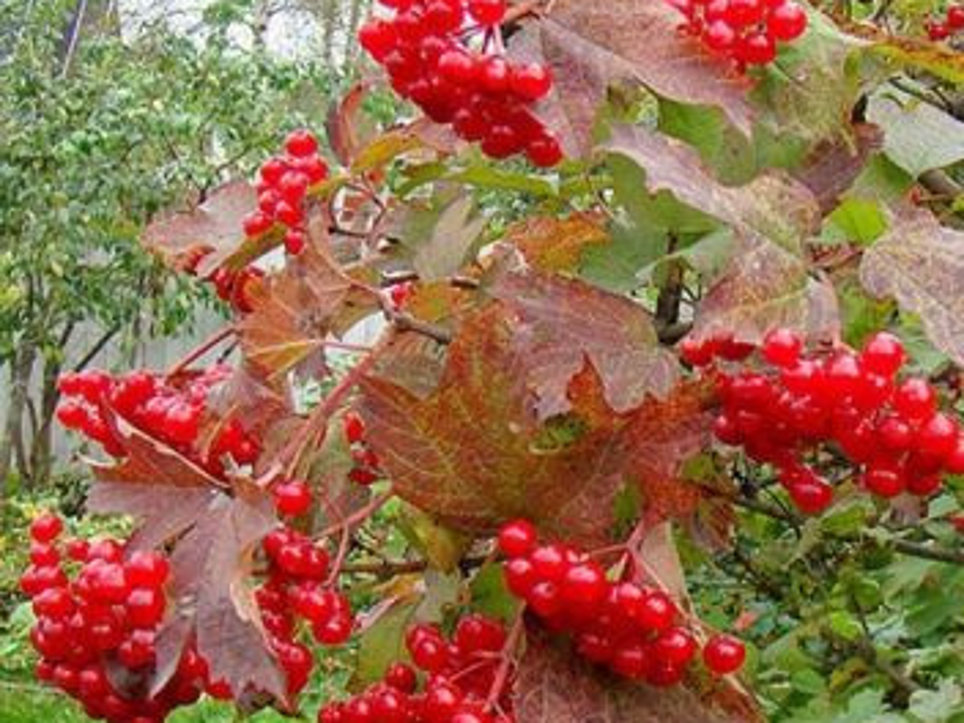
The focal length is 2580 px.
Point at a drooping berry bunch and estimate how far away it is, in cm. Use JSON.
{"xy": [464, 721], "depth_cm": 59.5}
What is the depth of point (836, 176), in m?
0.681
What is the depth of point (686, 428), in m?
0.606
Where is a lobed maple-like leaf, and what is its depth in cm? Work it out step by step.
Pixel: (524, 455)
Endpoints: (362, 414), (683, 466)
Apparent span = √((683 − 362)² + (466 − 414)²) = 325 px
Physical span ≈ 7.6 cm
Depth = focal length × physical span ÷ apparent span = 2580 × 7.6 ÷ 325 = 60.3 cm
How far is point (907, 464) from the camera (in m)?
0.625
